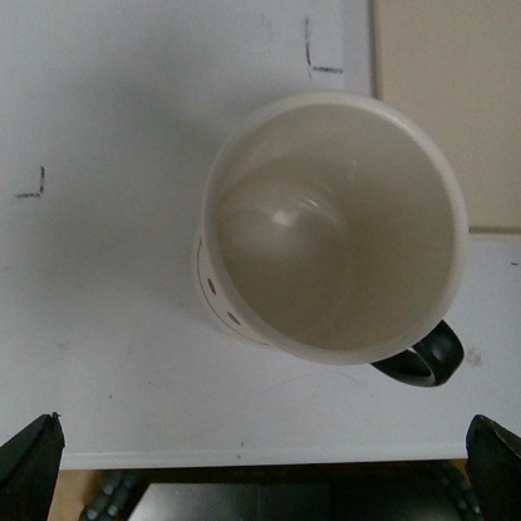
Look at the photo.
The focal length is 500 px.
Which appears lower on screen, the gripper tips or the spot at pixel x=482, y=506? the spot at pixel x=482, y=506
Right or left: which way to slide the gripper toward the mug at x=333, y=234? right
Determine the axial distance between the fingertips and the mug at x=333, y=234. 0.162 m
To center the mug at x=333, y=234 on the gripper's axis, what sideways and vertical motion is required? right 0.055 m / down 0.027 m
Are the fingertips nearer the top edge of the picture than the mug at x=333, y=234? no
